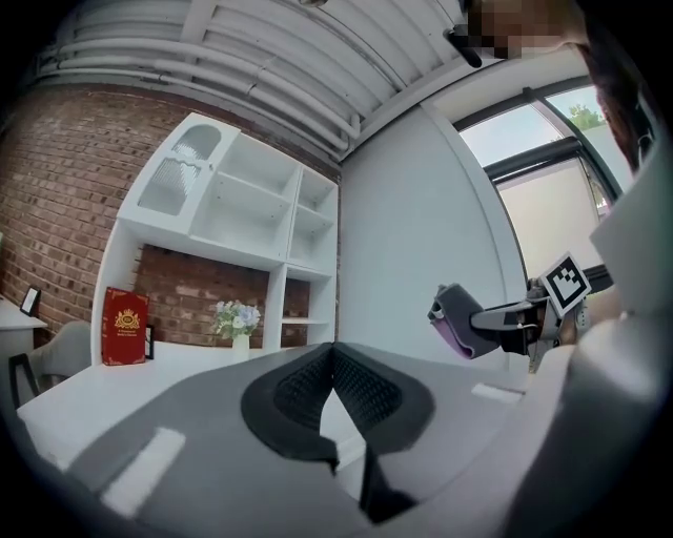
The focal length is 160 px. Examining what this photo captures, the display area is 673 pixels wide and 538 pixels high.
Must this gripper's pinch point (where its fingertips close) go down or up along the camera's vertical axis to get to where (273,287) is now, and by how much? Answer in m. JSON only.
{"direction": "down", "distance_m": 0.046}

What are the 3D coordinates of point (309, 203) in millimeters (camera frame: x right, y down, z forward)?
(-204, -505, 1190)

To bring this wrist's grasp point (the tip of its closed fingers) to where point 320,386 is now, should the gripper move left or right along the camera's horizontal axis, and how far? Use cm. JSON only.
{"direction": "left", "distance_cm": 1.8}

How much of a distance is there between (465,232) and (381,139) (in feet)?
4.402

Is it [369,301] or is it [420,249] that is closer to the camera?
[420,249]

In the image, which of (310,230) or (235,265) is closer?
(235,265)

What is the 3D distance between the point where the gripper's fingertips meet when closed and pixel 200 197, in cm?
72.5

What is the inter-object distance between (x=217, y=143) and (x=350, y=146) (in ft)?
4.264

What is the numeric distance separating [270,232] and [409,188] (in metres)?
0.998

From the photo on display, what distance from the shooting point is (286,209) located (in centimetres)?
80.7

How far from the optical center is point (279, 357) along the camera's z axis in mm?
82

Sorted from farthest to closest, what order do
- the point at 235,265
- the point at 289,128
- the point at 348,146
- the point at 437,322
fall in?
the point at 348,146 → the point at 289,128 → the point at 235,265 → the point at 437,322

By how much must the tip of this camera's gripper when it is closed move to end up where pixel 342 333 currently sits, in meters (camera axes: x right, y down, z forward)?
(0.044, 0.465, 1.074)

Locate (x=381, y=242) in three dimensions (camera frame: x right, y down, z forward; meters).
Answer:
(0.327, -0.182, 1.110)

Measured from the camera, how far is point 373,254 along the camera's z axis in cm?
113.7

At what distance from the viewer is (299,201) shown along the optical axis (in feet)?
3.693

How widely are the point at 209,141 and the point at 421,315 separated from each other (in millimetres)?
1398

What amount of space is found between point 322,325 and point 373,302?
1.313 feet

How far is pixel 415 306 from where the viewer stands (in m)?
0.826

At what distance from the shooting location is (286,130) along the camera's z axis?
4.081 ft

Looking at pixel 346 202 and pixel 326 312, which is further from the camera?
pixel 346 202

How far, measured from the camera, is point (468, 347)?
0.618ft

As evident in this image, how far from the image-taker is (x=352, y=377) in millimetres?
83

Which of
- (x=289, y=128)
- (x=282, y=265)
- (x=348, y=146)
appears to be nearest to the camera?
(x=282, y=265)

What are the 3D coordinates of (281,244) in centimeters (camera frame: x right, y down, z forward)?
(-26.9, -11.4, 75.8)

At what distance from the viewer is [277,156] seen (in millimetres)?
804

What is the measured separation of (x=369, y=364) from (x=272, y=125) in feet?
6.195
